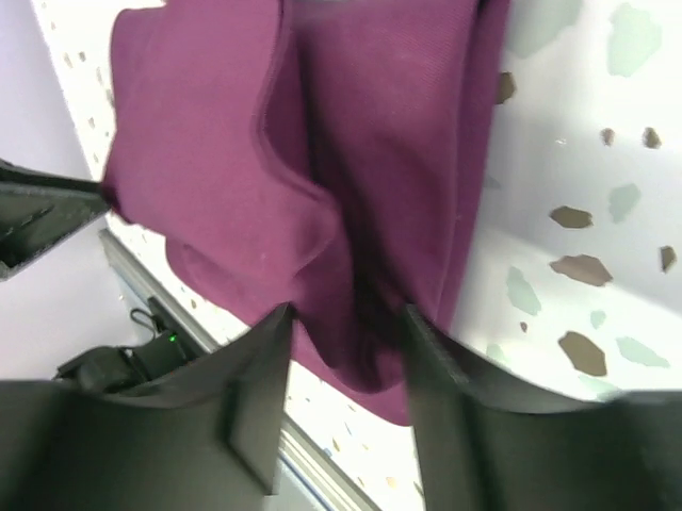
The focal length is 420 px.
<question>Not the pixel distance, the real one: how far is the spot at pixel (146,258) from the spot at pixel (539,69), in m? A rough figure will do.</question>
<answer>0.58</answer>
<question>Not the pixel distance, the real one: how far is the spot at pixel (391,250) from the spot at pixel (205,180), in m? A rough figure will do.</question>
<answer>0.10</answer>
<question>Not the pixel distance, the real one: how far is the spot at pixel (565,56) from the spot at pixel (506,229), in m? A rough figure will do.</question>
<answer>0.06</answer>
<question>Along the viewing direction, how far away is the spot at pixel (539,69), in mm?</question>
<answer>137</answer>
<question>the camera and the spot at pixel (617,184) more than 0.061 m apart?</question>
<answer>Yes.</answer>
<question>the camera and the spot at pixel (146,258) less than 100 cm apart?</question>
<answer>Yes.</answer>
